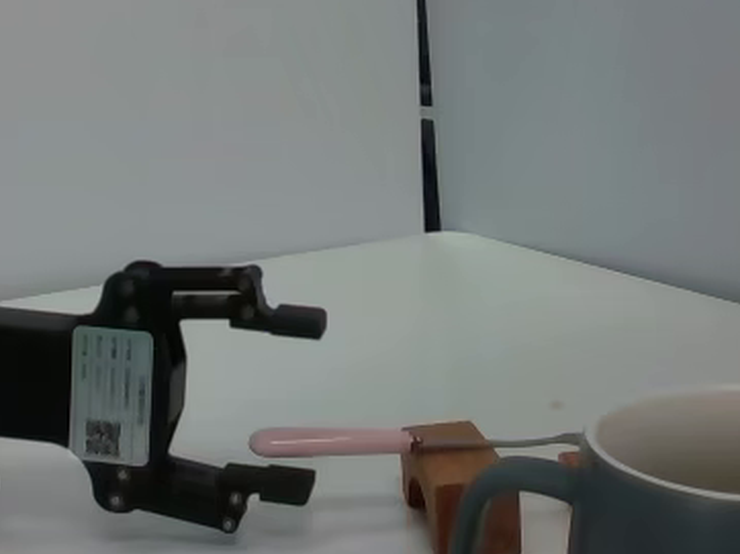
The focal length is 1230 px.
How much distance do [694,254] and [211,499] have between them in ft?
1.432

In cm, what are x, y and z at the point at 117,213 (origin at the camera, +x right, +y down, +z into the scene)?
(-18.2, -4.6, 88.4)

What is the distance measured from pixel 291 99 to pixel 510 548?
1.785 ft

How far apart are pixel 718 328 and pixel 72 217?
1.446ft

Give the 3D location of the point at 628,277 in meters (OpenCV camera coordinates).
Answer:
(0.172, 0.000, 0.839)

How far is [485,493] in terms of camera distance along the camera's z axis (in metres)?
0.329

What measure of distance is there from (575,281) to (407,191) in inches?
7.95

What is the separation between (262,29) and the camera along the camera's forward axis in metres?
0.905

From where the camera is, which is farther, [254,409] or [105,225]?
[105,225]

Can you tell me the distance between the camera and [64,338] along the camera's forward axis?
0.444 metres

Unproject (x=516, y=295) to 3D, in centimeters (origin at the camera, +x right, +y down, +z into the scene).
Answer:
(9.4, 1.2, 80.6)

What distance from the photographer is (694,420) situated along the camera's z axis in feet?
1.103

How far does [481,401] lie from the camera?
61.1 centimetres

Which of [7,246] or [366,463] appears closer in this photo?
[366,463]

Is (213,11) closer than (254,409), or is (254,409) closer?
(254,409)

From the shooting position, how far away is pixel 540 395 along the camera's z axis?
24.32 inches

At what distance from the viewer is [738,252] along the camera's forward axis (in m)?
0.759

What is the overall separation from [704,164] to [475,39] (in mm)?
236

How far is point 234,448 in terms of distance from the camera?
56.2cm

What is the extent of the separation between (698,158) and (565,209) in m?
0.133

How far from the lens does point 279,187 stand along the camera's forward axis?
93.8cm
